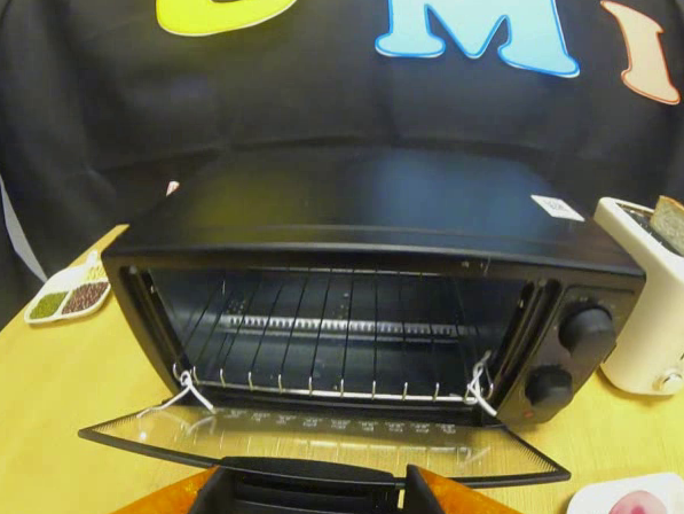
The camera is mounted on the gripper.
What's the distance from my viewpoint to the surface at (353, 62), in cm? Say it as you would aloud.
Fifty-two centimetres
Relative to the camera, is the surface at (415, 443) farther off than the surface at (333, 265)? Reply YES or NO.
YES
Can you tell me whether the white plate @ (598, 507) or the surface at (366, 91) is closer to the camera?
The white plate @ (598, 507)
